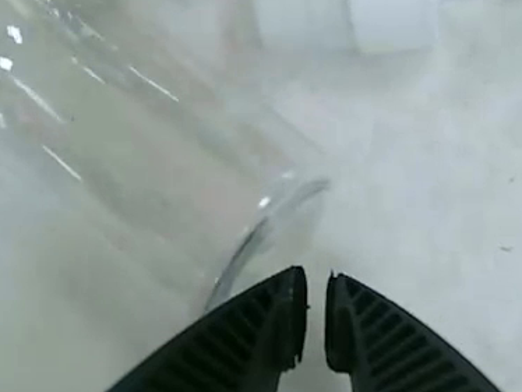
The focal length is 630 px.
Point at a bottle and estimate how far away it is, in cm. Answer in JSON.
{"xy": [201, 187], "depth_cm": 14.4}
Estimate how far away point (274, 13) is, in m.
0.138
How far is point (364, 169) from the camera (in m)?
0.140
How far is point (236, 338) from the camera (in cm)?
10.8
